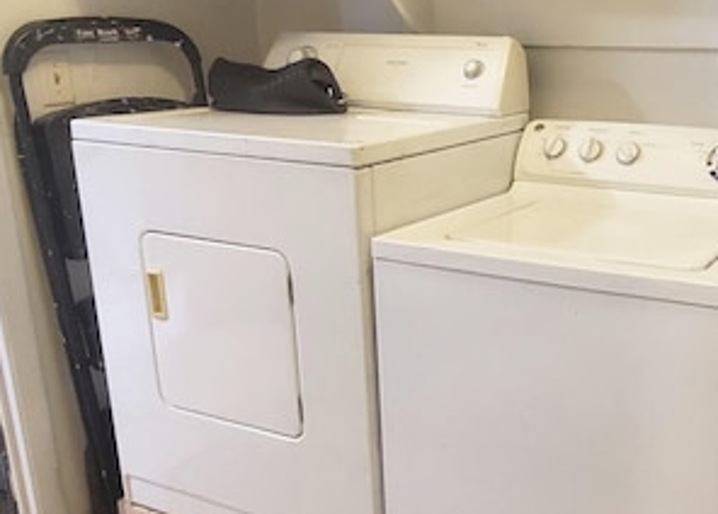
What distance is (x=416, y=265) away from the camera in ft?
4.74

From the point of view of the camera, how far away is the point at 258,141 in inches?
60.8

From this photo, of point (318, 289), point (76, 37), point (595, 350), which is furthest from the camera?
point (76, 37)

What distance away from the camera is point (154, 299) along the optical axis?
180 cm

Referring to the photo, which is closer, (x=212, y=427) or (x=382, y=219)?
(x=382, y=219)

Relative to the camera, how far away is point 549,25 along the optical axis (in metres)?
2.00

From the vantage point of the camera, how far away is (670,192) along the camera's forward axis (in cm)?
171

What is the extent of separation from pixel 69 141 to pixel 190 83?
19.8 inches

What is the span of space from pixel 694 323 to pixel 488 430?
1.32 ft

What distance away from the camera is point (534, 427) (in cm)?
140

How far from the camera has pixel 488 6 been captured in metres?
2.07

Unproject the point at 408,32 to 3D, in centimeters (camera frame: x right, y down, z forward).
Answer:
(13, -58, 216)

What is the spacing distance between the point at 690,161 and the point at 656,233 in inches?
11.0

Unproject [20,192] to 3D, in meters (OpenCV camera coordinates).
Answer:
(-0.76, -0.15, 1.91)

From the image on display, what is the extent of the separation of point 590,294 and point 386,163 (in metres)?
0.43

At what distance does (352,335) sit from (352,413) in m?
0.16

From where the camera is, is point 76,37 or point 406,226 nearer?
point 406,226

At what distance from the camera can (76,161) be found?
1.84m

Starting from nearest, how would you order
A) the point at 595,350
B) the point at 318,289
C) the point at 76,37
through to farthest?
the point at 595,350 < the point at 318,289 < the point at 76,37

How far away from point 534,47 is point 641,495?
3.69 ft

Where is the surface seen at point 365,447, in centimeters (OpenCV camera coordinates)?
(1, 35, 160)

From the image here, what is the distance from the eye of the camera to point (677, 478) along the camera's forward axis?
1286mm
